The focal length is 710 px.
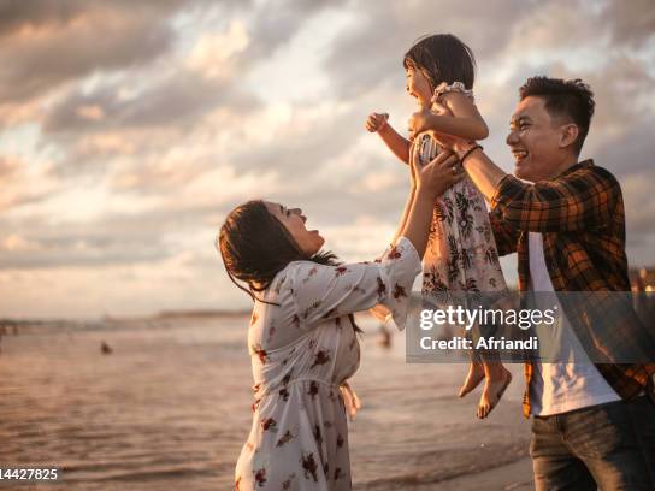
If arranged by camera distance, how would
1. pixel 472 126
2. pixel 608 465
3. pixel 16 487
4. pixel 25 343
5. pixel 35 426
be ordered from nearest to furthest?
pixel 608 465 → pixel 472 126 → pixel 16 487 → pixel 35 426 → pixel 25 343

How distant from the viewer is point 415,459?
33.2 ft

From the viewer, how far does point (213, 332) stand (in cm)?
7333

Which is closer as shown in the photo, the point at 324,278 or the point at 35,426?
the point at 324,278

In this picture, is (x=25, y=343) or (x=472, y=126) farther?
(x=25, y=343)

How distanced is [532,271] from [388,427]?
10.9 m

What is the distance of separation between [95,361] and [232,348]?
10800 millimetres

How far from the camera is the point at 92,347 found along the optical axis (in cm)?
4972

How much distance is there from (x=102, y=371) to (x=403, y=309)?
28928 millimetres

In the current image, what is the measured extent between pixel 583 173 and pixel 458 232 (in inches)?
27.2

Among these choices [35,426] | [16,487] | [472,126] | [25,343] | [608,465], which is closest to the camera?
[608,465]

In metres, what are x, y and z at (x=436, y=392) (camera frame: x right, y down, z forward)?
(2.82, 3.82, 18.39)

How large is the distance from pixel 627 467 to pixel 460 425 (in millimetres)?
10715

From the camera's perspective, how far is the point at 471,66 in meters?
3.33

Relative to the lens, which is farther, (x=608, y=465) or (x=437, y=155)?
(x=437, y=155)

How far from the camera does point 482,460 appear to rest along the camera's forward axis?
9427 millimetres

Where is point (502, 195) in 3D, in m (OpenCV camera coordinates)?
(0.64, -0.18, 2.61)

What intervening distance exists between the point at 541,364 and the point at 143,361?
34012 millimetres

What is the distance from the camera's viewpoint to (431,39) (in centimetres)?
343

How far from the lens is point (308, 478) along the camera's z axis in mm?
2855

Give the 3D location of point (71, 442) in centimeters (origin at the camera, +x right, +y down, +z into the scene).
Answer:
(-468, 360, 1313)

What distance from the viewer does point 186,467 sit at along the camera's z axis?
10.4 m

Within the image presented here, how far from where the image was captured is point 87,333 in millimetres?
73365
